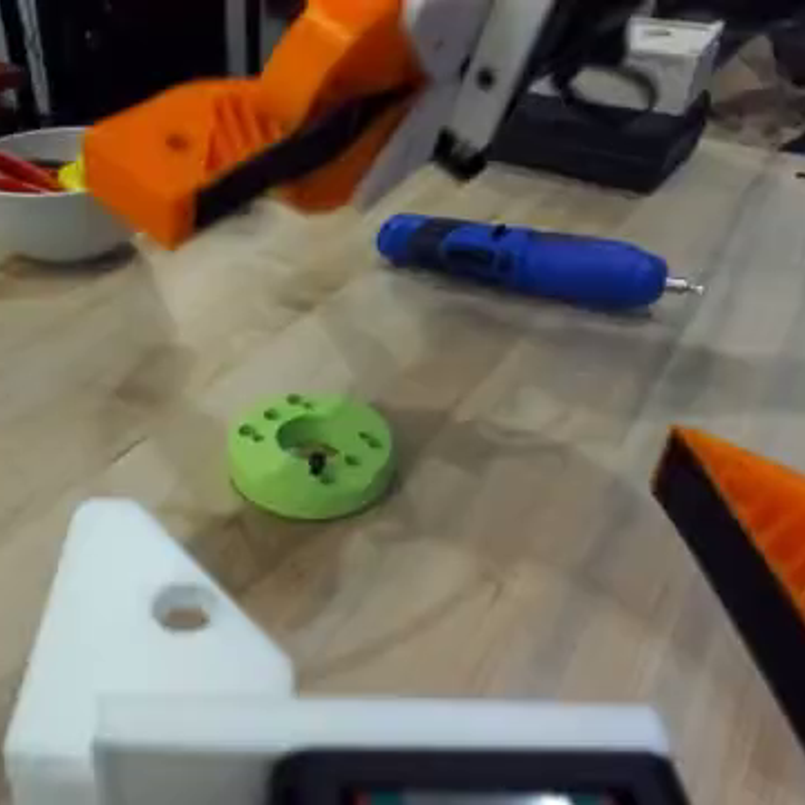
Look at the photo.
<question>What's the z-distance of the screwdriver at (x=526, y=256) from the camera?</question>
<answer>The depth is 57.3 centimeters.</answer>
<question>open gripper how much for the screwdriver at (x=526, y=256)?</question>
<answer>Approximately 4.5 centimeters.</answer>
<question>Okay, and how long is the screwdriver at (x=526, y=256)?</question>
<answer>Best guess, 22.8 centimeters.</answer>
